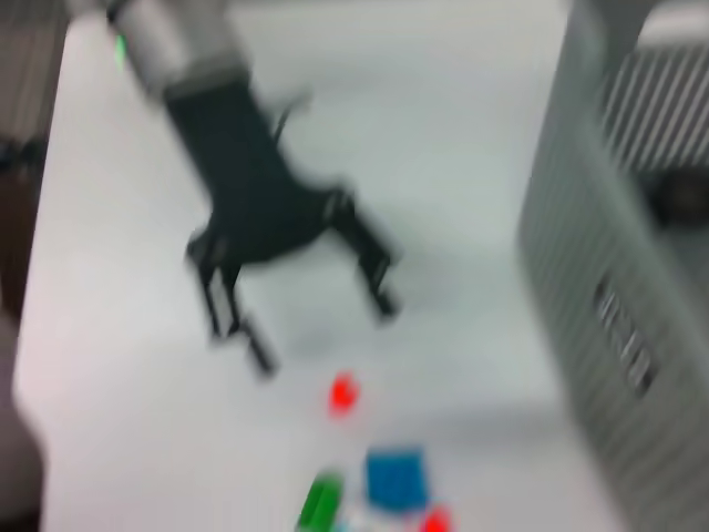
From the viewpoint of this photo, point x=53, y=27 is 1817 millimeters away.
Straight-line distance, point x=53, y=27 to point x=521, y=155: 1716 millimeters.
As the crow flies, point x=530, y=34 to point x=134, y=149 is 348 millimeters.
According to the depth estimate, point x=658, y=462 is 298 millimeters from the camera.
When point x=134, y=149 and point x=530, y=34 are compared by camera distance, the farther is point x=530, y=34.
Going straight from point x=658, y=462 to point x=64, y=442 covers 304 millimeters.
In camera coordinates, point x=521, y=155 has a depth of 501 millimeters.
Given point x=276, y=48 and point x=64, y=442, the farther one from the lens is point x=276, y=48.
